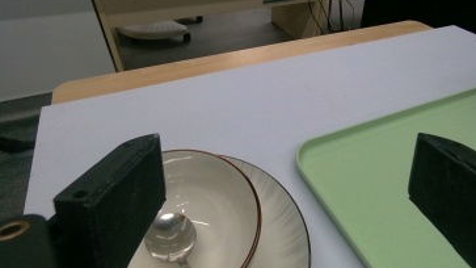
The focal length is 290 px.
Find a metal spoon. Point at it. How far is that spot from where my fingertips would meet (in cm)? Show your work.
Where the fingertips would meet: pixel (281, 149), depth ≈ 11.4 cm
Metal spoon: pixel (172, 239), depth ≈ 21.4 cm
Ahead = object depth - fingertip depth = 21.4 - 11.4 = 10.0 cm
Right of the fingertips ≈ -7.4 cm
Down from the fingertips ≈ 7.5 cm
Straight-line distance = √(ahead² + right² + down²) = √(10.0² + (-7.4)² + 7.5²) = 14.5 cm
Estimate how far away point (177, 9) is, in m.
1.345
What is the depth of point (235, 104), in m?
0.385
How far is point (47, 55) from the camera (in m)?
1.160
